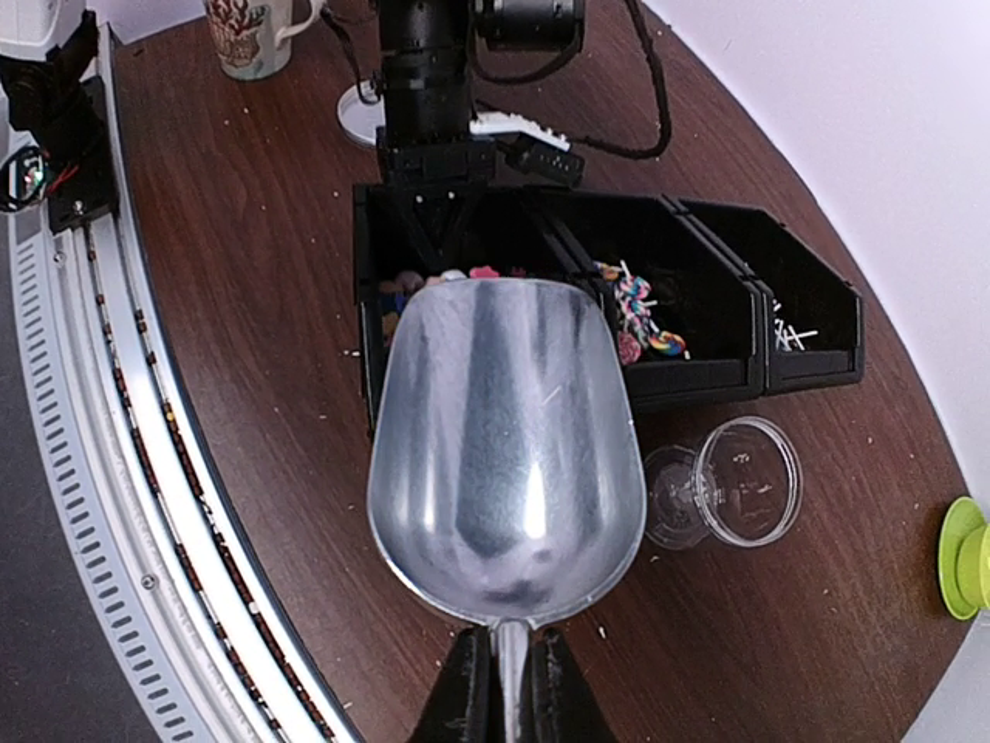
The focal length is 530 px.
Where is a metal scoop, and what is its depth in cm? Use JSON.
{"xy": [506, 491], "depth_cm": 11.3}
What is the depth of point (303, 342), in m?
0.360
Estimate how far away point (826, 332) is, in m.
0.370
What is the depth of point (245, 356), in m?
0.346
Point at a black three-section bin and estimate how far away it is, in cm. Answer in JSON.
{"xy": [720, 263], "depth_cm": 33.6}
